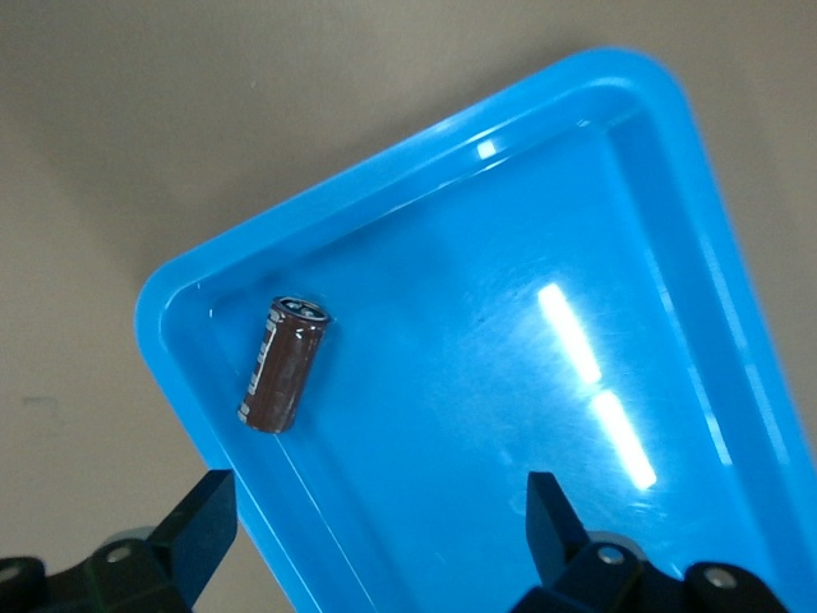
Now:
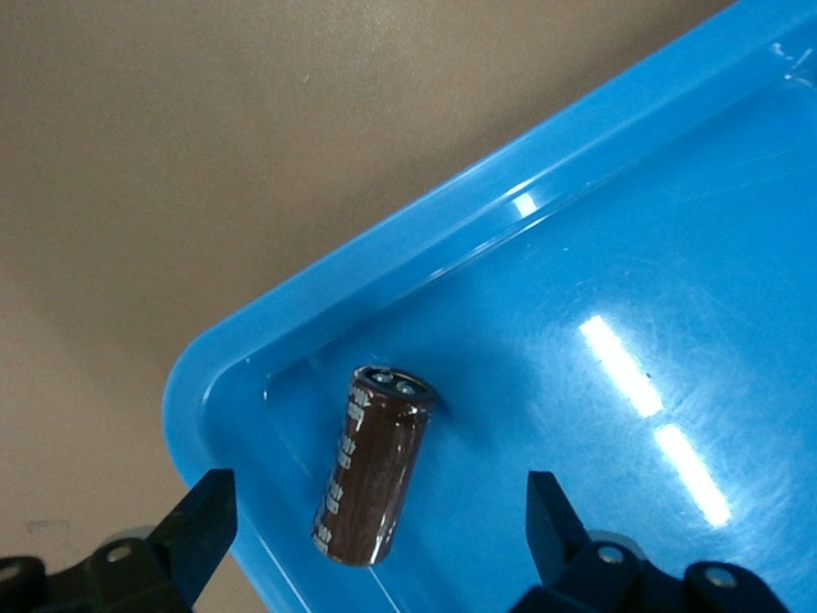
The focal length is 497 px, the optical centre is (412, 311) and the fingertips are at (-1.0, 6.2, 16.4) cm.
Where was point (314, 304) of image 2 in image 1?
[250, 246]
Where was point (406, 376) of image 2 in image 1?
[309, 305]
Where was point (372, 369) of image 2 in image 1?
[286, 299]
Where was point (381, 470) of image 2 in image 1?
[285, 366]
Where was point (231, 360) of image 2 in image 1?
[186, 283]
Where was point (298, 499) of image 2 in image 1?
[228, 387]
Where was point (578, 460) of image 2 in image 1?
[431, 377]
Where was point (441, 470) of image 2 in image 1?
[333, 372]
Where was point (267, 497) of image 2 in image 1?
[206, 383]
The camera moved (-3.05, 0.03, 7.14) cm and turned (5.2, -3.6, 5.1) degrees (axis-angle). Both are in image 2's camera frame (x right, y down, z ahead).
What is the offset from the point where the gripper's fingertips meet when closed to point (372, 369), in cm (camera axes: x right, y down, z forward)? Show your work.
Same point in image 1: (286, 299)
Lens distortion: small
With the camera's turn undone = (286, 299) rotated by (-5.2, 3.6, -5.1) degrees = (320, 354)
Shift in x = 320 - 372 = -52 px
Pixels from centre = 320 - 412 = -92 px
Depth = (focal length × move right - pixels from centre × move ahead) / shift = (497 × (-3.05) - (-92) × 7.14) / (-52) = (-1515.85 - (-656.88)) / (-52) = -858.97 / (-52) = 16.5 cm
Right of the camera = (x - centre x) × depth / focal length = (372 - 412) × 16.5 / 497 = -1.3 cm
Down from the camera = (y - centre y) × depth / focal length = (369 - 311) × 16.5 / 497 = 1.9 cm
From the fingertips = (right, down, depth) - fingertips = (-1.3, 1.9, 16.5) - (-1.0, 6.2, 16.4) = (-0.3, -4.3, 0.1) cm
If I closed now, would that point be between the fingertips? no
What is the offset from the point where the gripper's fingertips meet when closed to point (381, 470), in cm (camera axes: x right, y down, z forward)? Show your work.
Same point in image 1: (285, 366)
Lens distortion: small
With the camera's turn undone = (285, 366) rotated by (-5.2, 3.6, -5.1) degrees = (323, 421)
Shift in x = 323 - 381 = -58 px
Pixels from centre = 323 - 412 = -89 px
Depth = (focal length × move right - pixels from centre × move ahead) / shift = (497 × (-3.05) - (-89) × 7.14) / (-58) = (-1515.85 - (-635.46)) / (-58) = -880.39 / (-58) = 15.2 cm
Right of the camera = (x - centre x) × depth / focal length = (381 - 412) × 15.2 / 497 = -0.9 cm
Down from the camera = (y - centre y) × depth / focal length = (470 - 311) × 15.2 / 497 = 4.9 cm
From the fingertips = (right, down, depth) - fingertips = (-0.9, 4.9, 15.2) - (-1.0, 6.2, 16.4) = (0.1, -1.3, -1.2) cm
If I closed now, would that point be between the fingertips? maybe
